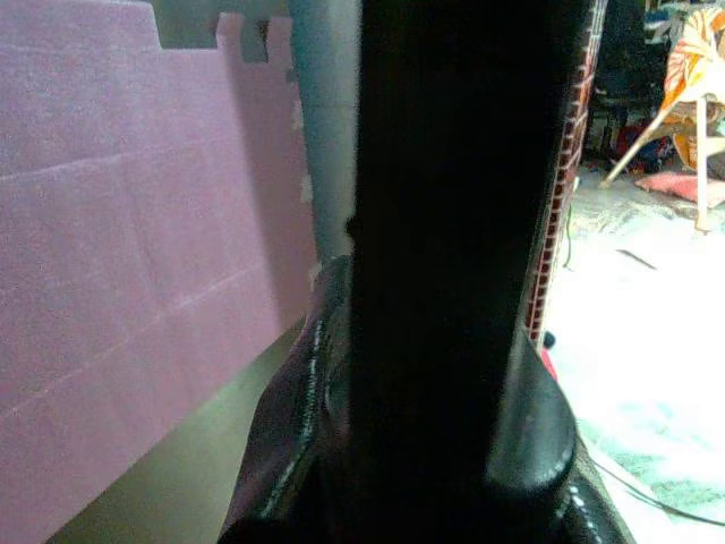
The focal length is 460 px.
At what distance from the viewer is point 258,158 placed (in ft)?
1.871

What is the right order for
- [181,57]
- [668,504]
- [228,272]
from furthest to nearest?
[668,504] > [228,272] > [181,57]

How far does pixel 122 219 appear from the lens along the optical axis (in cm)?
41.5

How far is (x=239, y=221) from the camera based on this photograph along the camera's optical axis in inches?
21.70

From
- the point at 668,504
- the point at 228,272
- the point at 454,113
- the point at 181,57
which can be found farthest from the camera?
the point at 668,504

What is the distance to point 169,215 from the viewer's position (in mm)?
459

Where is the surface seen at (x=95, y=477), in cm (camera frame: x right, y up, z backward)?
(-24.7, -19.2, -41.8)

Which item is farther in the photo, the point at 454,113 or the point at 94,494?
the point at 94,494

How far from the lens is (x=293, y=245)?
2.159ft

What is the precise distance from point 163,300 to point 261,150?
22.3 cm

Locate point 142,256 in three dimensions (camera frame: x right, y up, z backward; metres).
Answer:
(-0.212, 0.010, -0.436)

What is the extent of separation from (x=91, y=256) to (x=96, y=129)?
107mm

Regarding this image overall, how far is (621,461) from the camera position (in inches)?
36.97

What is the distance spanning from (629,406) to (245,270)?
96.7 centimetres

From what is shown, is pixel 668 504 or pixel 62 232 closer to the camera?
pixel 62 232

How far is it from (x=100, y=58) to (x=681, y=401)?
4.196ft

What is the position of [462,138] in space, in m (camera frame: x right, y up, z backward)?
(0.011, 0.015, -0.054)

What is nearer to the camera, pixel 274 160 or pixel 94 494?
pixel 94 494

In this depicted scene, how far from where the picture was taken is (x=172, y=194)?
460 mm

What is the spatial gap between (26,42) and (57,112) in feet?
0.159

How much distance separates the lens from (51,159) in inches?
14.01

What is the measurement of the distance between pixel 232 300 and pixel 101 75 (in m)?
0.272

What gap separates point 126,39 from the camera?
0.399m
